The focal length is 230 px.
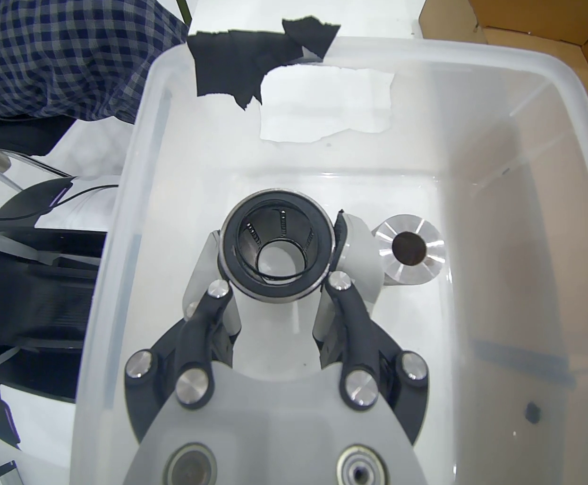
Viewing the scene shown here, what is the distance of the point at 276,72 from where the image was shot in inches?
4.03

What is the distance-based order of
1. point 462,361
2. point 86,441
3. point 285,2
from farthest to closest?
point 285,2 > point 462,361 > point 86,441

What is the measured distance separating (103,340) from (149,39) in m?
0.360

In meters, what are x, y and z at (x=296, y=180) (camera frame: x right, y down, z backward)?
(0.001, -0.051, -0.185)

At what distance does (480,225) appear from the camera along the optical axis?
0.142 m

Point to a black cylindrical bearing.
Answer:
[280,232]

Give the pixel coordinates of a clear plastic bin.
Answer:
(464, 53)

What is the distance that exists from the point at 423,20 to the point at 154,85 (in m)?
0.276

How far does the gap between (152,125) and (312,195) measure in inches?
4.63

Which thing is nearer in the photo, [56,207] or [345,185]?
[345,185]

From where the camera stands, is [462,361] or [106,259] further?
[462,361]

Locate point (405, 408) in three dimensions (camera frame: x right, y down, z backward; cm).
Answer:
(3.0, 4.5, -6.1)

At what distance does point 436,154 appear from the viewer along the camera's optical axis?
158mm

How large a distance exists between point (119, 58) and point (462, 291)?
458 millimetres

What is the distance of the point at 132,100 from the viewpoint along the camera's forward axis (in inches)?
11.50

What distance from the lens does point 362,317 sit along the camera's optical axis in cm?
7.8

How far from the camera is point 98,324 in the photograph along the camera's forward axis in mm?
76

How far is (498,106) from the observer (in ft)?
0.370

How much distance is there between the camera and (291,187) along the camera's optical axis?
0.184 m
